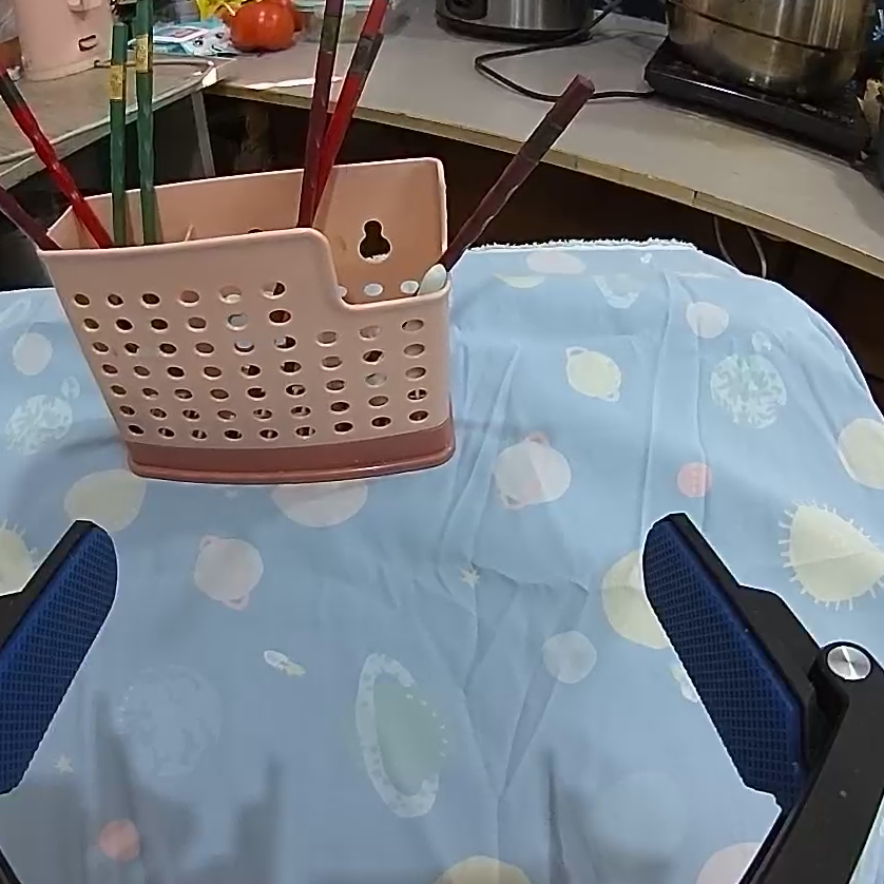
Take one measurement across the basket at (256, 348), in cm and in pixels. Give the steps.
True span ~ 15.9 cm
Edges: (238, 177), (267, 482)
Span in the image = sqrt((267 - 238)**2 + (482 - 177)**2) = 306 px
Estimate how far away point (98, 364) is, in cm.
30.5
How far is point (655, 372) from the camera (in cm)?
37.2
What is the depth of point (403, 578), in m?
0.29
